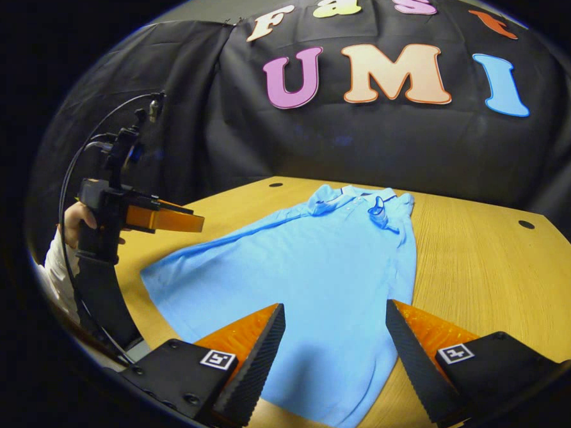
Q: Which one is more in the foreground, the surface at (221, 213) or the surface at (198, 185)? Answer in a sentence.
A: Comparing the surface at (221, 213) and the surface at (198, 185), the smaller distance from the camera belongs to the surface at (221, 213).
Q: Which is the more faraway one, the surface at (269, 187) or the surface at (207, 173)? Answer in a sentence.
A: From the camera's viewpoint, the farther of the surface at (269, 187) and the surface at (207, 173) is the surface at (207, 173).
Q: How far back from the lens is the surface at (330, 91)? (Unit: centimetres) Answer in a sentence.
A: The surface at (330, 91) has a depth from the camera of 61.3 centimeters.
